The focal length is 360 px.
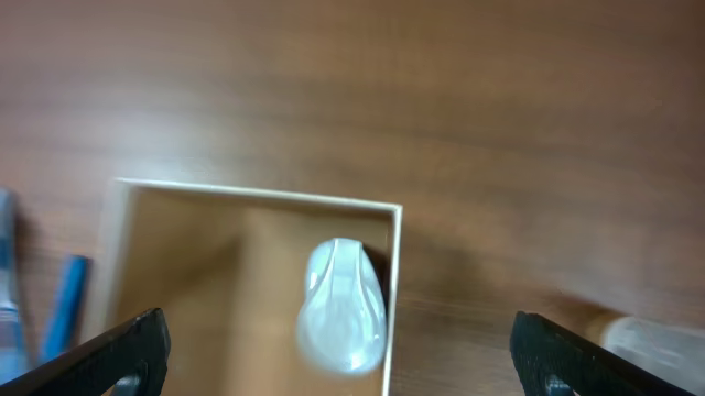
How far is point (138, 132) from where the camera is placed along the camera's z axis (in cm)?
35.2

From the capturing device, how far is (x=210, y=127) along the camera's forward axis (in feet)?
1.14

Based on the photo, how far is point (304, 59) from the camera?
0.35 m

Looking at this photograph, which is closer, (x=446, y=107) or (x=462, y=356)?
(x=462, y=356)

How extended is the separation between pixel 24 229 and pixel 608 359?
0.46 meters

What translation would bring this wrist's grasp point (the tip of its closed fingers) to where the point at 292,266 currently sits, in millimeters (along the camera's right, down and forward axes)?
(-51, 29, 230)

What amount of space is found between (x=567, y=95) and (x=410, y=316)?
0.25m

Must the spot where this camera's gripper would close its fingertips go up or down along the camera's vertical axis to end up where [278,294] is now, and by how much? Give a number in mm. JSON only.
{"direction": "down", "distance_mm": 53}

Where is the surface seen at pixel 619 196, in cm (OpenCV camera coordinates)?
(24.4, 0.0, 31.9)

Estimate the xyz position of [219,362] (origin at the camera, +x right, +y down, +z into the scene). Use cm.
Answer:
(-11.5, 14.7, 31.5)

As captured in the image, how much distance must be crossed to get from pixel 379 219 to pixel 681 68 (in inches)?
12.55

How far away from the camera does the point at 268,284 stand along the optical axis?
32.3 cm

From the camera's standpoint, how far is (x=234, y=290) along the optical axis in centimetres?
32.4

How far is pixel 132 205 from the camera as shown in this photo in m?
0.34

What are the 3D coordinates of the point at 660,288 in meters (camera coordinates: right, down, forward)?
(0.269, 0.080, 0.306)

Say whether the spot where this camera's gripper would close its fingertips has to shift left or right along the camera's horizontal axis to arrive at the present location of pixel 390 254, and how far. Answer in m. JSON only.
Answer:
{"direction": "right", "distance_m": 0.037}

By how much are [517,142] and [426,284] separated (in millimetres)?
156

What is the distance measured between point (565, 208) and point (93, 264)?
440 mm

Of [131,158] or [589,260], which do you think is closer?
[589,260]

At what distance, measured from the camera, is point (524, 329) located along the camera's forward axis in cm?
9.2

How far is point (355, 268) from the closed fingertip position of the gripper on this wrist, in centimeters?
11.7

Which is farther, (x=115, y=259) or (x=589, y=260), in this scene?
(x=115, y=259)

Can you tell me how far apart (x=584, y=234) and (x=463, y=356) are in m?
0.15

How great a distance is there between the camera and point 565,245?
31.5cm

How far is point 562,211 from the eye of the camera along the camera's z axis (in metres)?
0.32
